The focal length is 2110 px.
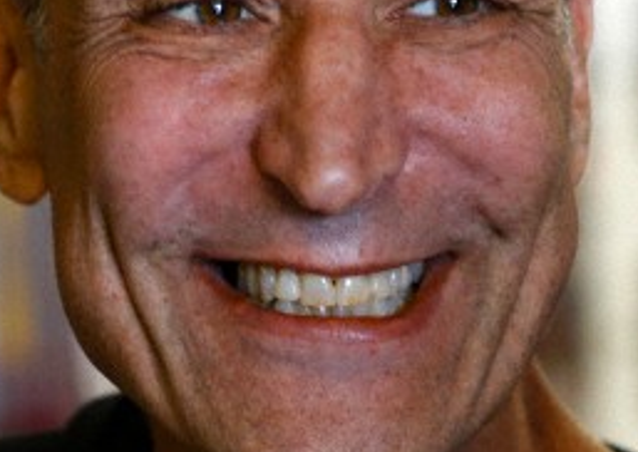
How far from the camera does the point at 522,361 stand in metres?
1.07

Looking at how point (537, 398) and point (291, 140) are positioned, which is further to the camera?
point (537, 398)

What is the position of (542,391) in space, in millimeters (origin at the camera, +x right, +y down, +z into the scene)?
(125, 92, 1185)

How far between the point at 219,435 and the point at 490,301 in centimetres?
15

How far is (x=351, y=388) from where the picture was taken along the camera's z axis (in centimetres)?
103

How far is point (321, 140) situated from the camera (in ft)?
3.20

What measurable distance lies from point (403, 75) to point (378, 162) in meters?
0.05

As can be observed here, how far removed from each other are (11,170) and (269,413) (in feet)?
0.88

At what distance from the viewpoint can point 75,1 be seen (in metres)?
1.09

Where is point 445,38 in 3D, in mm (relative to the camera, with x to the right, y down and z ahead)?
(62, -92, 1030)

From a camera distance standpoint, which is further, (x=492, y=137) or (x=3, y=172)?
(x=3, y=172)

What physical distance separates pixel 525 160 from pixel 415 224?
0.21 feet

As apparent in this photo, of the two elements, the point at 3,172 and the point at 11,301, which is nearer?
the point at 3,172

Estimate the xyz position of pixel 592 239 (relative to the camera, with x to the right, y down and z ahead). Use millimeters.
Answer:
(432, 22, 3340)

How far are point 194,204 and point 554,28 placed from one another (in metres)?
0.21

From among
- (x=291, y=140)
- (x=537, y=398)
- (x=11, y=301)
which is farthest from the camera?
(x=11, y=301)

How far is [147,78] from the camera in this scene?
1042mm

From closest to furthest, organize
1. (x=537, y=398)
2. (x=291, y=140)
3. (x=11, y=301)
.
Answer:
(x=291, y=140) < (x=537, y=398) < (x=11, y=301)

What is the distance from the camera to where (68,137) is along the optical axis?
1115 mm

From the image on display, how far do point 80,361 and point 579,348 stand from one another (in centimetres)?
79

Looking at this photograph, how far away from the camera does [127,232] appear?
1050mm

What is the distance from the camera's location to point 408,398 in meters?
1.04

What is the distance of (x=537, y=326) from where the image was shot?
108cm
